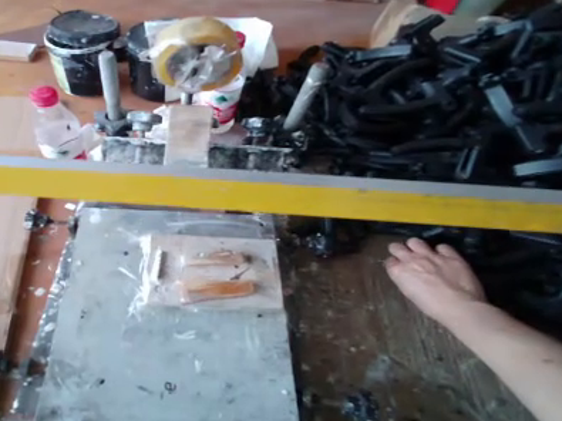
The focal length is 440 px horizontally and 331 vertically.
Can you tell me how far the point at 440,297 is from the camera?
1.767 ft

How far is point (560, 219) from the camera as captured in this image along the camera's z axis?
17.3 cm

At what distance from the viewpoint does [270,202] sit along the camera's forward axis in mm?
150

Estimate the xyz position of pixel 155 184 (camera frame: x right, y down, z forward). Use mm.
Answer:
(-42, -11, 142)

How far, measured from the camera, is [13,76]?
2.469ft

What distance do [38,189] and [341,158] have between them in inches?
25.06

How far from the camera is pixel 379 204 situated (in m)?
0.160

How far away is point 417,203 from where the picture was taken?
16.4 cm

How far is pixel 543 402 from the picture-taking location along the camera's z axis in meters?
0.408

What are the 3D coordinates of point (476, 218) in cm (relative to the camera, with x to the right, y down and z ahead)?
(5.8, 0.2, 16.9)

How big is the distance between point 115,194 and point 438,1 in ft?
2.888

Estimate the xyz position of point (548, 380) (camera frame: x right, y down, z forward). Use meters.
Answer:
(0.180, 0.161, 0.409)

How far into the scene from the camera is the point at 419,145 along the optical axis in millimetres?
610

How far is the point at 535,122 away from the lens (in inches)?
23.86
